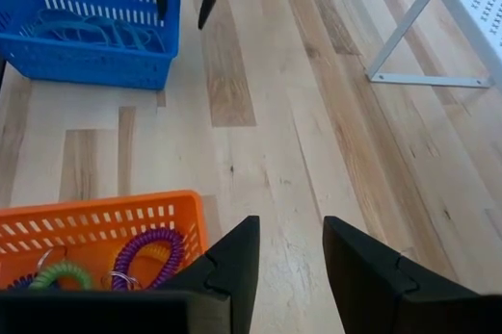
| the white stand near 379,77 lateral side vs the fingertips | right |
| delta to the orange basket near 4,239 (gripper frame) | 7.0 in to the left; 2.1 in down; 3.0 in forward |
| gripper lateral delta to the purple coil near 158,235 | 3.5 in to the left |
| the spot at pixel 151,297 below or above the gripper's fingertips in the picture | below |
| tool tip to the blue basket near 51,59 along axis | 7.3 in |
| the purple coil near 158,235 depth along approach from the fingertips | 4.1 in |
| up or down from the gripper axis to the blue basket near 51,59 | up |
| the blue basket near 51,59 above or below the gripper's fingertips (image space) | above |
